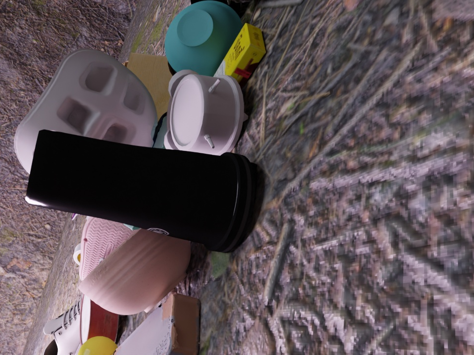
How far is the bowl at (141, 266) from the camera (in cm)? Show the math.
Edges: (103, 308), (179, 239)
Physical size parallel to the image plane: about 12.4 cm
Size in pixels = sqrt((179 - 103)^2 + (308 - 239)^2) = 103 px
Focal length: about 450 px
Depth = focal length * physical size / size in pixels = 450 * 12.4 / 103 = 54.2 cm
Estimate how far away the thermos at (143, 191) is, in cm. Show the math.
Edges: (32, 161), (258, 209)
Physical size parallel to the image plane: about 23.3 cm
Size in pixels = sqrt((258 - 32)^2 + (209 - 161)^2) = 231 px
Depth = focal length * physical size / size in pixels = 450 * 23.3 / 231 = 45.4 cm
